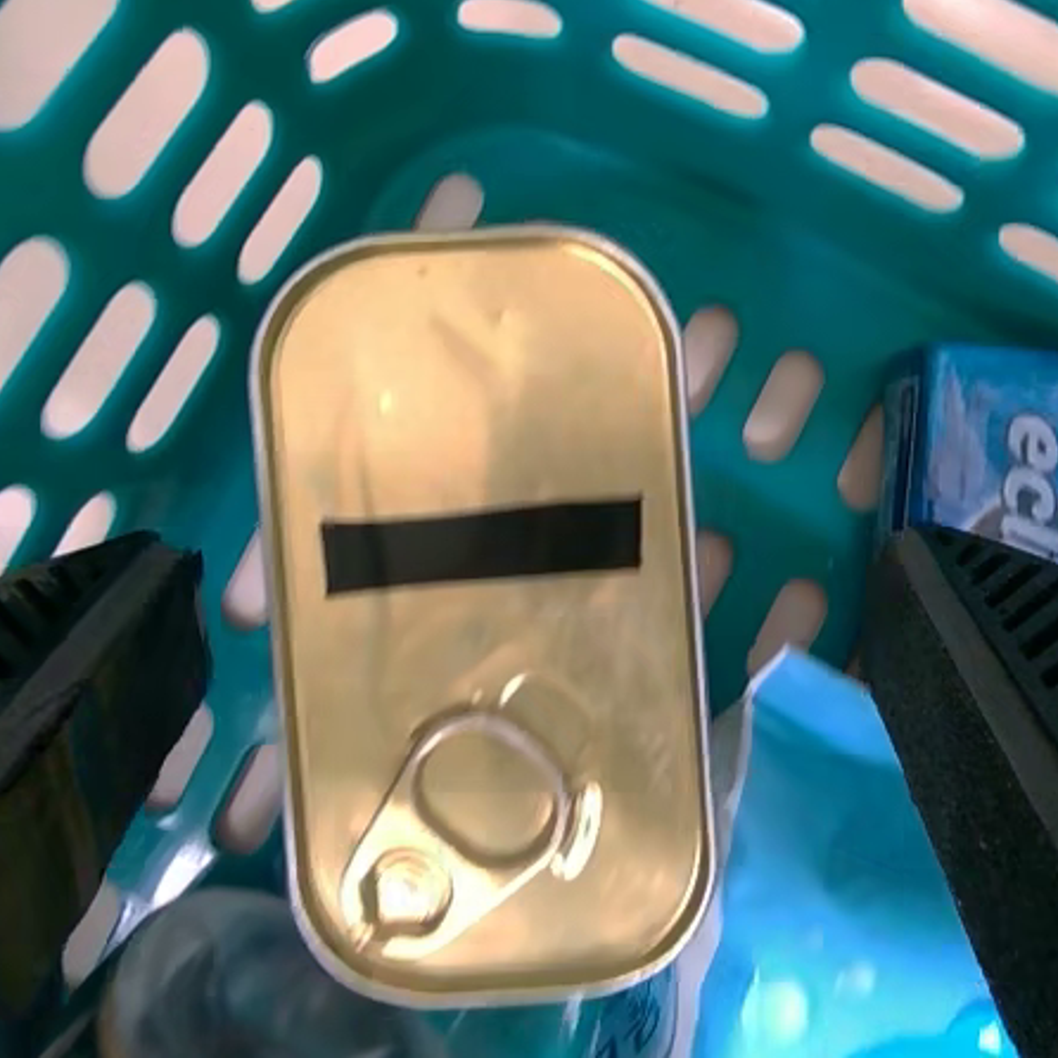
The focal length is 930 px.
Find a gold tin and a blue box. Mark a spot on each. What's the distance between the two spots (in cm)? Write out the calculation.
Gold tin: at (494, 418), depth ≈ 12.2 cm
Blue box: at (1014, 454), depth ≈ 15.3 cm
Difference in the image plane ≈ 8.3 cm
Depth difference = 15.3 - 12.2 = 3.1 cm
Total distance = √(difference in the image plane² + depth difference²) = √(8.3² + 3.1²) = 8.9 cm
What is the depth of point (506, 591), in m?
0.122
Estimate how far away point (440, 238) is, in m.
0.121
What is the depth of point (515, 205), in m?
0.172
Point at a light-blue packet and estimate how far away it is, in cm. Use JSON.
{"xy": [838, 869], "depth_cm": 12.4}
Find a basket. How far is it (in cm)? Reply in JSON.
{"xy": [791, 276], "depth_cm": 17.2}
